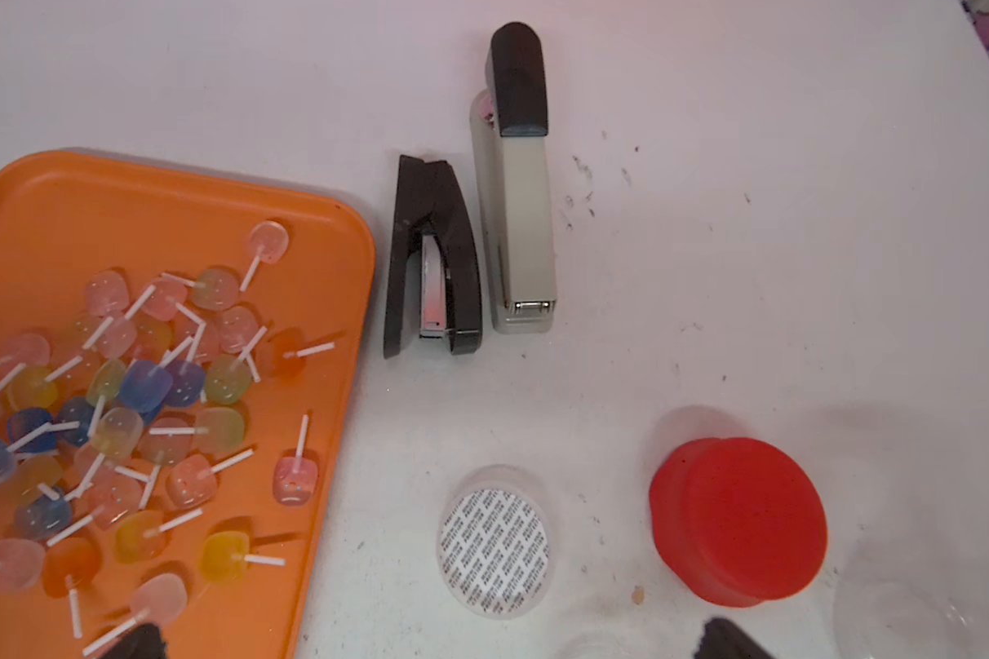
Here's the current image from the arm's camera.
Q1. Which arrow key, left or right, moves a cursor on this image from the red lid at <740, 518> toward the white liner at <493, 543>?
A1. left

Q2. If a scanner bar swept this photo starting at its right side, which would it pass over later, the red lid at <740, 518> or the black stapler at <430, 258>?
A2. the black stapler

